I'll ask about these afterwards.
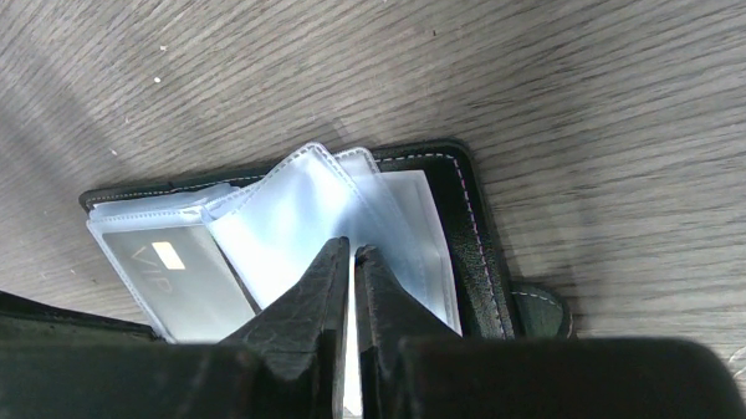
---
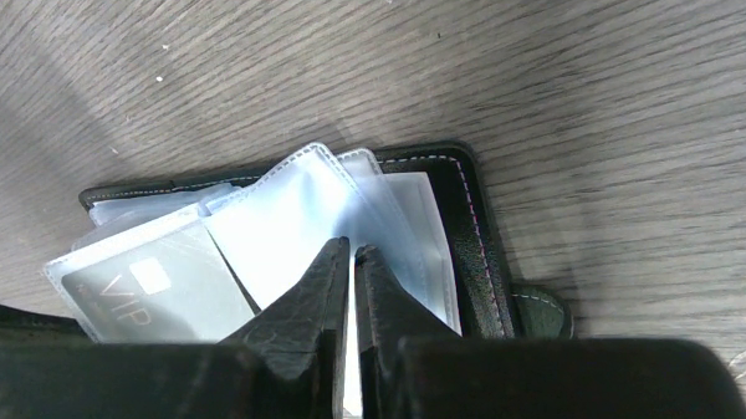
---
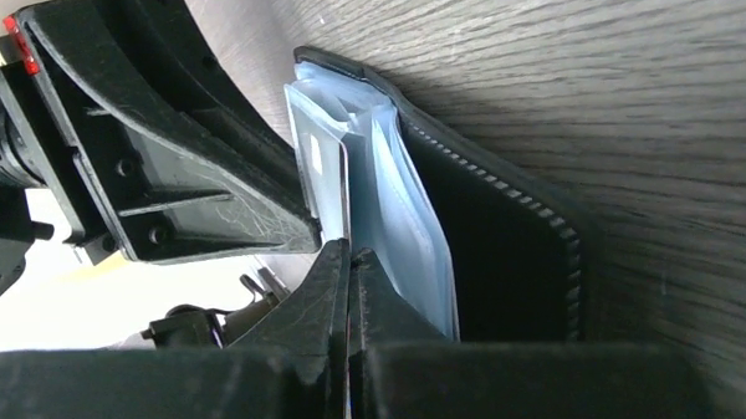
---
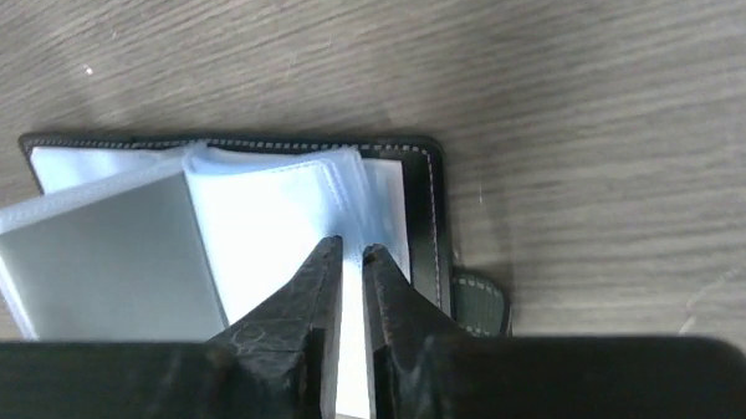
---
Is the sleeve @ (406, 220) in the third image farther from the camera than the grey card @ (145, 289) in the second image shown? no
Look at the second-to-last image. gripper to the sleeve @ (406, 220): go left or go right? right
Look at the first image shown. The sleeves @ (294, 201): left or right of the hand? left
